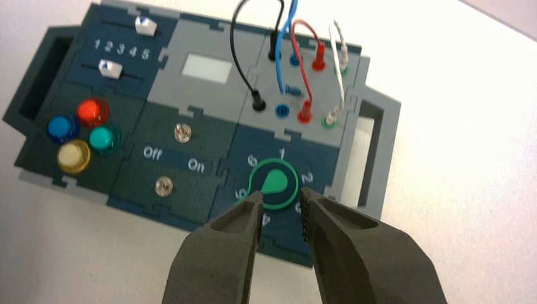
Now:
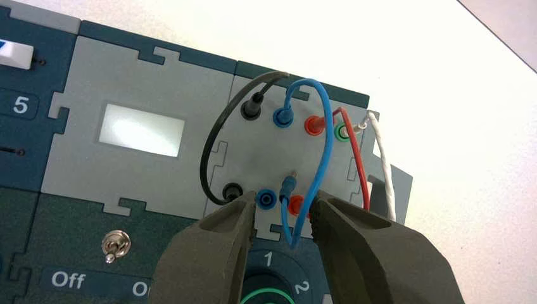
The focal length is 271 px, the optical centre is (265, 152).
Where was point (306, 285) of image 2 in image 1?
[311, 177]
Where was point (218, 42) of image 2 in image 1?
hidden
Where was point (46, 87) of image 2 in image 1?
[159, 44]
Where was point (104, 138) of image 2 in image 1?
[184, 72]
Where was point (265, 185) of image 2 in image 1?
[282, 101]
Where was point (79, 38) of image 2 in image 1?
[179, 20]
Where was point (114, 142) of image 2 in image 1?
[190, 74]
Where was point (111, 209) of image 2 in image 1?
[182, 112]
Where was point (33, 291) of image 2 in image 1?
[133, 157]
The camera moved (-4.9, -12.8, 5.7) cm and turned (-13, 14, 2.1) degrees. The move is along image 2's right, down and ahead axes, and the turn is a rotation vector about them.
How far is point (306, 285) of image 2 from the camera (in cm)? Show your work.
Same point in image 1: (311, 177)
Lens distortion: small
Corrected for the turn = (311, 177) rotated by (13, -14, -2.1) degrees = (244, 115)
Disparity in y = 115 - 285 = -170 px
Pixels from centre = 115 - 152 = -37 px
Depth = (focal length · move down - pixels from centre · move ahead) / disparity = (271 · (-12.8) - (-37) · 5.7) / (-170) = (-3468.8 - (-210.9)) / (-170) = -3257.9 / (-170) = 19.2 cm
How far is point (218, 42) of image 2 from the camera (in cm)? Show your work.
Same point in image 1: hidden, so can't triangulate
Estimated depth ≈ 26.4 cm
